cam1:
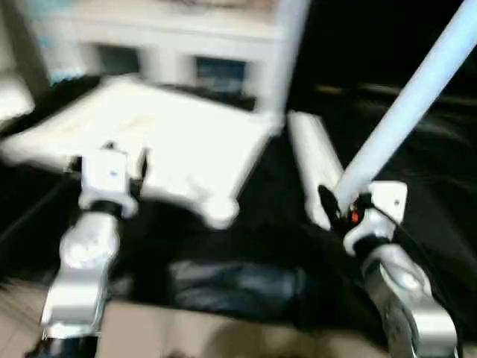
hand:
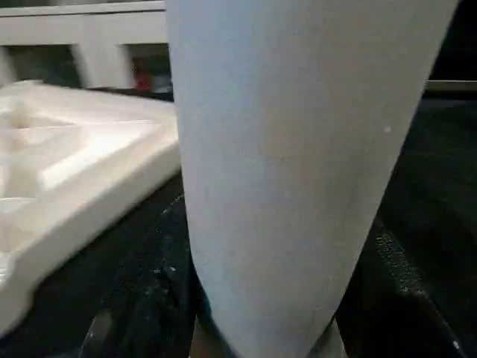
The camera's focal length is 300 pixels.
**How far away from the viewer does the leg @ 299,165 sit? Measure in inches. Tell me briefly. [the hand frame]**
Estimated at 1.9 inches.

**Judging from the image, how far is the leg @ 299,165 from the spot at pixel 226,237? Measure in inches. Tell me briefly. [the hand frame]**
The distance is about 0.9 inches.

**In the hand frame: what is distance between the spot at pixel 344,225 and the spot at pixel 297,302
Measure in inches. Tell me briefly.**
About 0.9 inches.

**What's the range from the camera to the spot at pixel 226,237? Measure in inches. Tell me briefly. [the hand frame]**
Around 2.4 inches.

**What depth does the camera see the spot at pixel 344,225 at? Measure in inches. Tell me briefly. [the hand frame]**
I'd say 2.3 inches.

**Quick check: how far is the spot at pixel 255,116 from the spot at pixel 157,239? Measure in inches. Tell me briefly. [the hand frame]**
Approximately 1.7 inches.

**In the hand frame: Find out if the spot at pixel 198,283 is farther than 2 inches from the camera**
Yes.

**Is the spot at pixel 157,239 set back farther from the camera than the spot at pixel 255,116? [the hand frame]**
Yes.

